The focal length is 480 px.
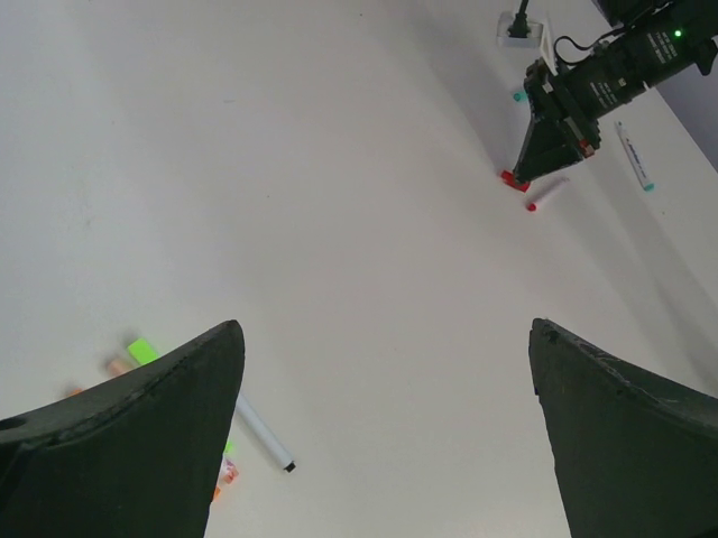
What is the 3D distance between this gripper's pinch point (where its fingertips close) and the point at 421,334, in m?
0.302

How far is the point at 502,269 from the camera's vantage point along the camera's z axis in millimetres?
500

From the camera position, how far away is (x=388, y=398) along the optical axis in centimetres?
41.2

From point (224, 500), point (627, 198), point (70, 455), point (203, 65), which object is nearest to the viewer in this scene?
point (70, 455)

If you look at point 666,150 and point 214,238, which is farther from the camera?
point 666,150

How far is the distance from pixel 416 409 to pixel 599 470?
1.076ft

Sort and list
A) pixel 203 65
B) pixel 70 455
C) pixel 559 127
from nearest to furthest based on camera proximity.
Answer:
pixel 70 455, pixel 559 127, pixel 203 65

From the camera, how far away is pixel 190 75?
1.601ft

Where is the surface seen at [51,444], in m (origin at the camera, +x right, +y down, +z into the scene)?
(-0.041, 0.024, 0.067)

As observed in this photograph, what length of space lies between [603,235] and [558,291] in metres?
0.116

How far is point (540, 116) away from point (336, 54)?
0.243 m

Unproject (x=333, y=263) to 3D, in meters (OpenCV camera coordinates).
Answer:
(-0.022, -0.004, 0.448)

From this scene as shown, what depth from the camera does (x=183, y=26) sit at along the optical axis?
0.511 metres

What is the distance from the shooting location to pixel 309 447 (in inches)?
14.91

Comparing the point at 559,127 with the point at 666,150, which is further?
the point at 666,150

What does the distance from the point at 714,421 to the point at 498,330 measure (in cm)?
41.4

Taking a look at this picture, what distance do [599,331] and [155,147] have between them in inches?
18.94

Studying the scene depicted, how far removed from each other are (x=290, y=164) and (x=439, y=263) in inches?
6.98

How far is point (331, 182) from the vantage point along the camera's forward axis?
48.4 centimetres

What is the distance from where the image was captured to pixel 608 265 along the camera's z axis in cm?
54.6

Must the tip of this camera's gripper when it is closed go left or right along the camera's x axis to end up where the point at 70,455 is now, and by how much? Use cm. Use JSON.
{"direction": "left", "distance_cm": 5.0}

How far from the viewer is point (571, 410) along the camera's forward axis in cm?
11.0

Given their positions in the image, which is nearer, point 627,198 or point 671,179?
point 627,198

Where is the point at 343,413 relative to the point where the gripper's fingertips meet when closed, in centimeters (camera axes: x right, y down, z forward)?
(-2.1, 10.0, 24.8)

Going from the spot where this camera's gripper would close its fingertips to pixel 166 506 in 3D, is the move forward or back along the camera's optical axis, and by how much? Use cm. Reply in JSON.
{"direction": "back", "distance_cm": 4.9}

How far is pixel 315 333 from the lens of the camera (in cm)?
41.7

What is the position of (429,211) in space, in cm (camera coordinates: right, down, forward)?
(7.4, -6.0, 50.3)
